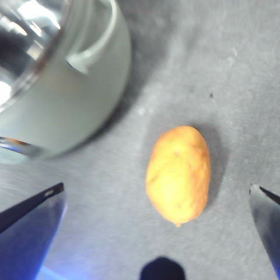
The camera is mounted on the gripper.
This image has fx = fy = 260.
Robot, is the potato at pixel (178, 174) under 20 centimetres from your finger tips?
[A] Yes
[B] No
A
